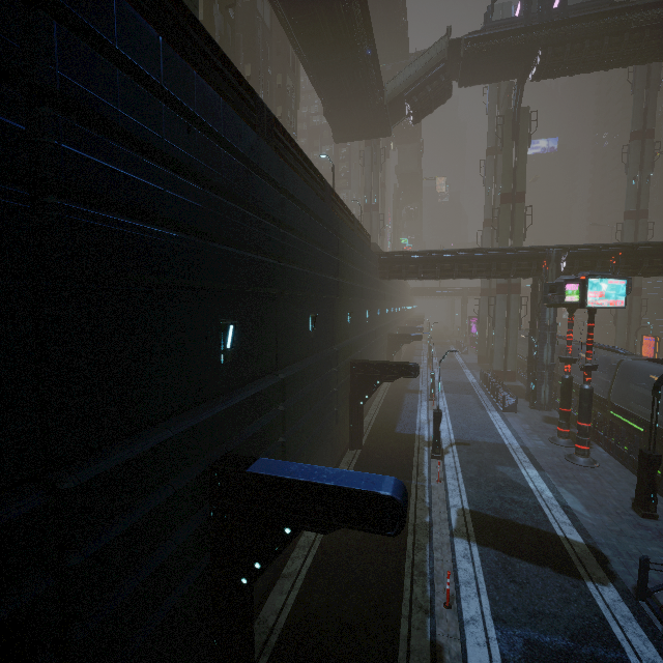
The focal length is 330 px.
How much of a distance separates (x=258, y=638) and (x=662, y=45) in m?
43.7

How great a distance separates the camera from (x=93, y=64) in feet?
12.8

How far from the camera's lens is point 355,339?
19.6 m

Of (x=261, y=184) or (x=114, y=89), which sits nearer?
(x=114, y=89)

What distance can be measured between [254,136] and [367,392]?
13.4 metres

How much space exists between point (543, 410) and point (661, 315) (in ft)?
149

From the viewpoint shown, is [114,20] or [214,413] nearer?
[114,20]

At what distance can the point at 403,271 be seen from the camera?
2667 centimetres

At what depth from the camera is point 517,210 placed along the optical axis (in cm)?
3306

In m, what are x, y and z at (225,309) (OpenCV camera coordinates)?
(-2.23, -0.47, 6.98)

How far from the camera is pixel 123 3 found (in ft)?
14.0

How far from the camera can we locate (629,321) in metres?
39.8

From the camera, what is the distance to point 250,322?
26.2 ft

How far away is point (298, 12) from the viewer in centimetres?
2083

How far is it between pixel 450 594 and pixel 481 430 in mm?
13591

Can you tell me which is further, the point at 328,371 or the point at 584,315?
the point at 584,315

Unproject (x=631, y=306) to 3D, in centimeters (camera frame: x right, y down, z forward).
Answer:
(3588, -304, 3966)

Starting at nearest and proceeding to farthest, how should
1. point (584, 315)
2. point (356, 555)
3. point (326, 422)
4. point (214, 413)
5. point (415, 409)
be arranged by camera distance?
point (214, 413), point (356, 555), point (326, 422), point (415, 409), point (584, 315)

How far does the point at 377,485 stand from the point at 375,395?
949 inches

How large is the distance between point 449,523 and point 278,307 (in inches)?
396

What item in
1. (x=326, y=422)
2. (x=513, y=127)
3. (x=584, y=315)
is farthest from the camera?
(x=584, y=315)

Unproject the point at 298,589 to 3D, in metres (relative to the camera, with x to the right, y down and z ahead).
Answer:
(-0.91, 7.22, 9.27)

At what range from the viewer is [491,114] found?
42.3 metres
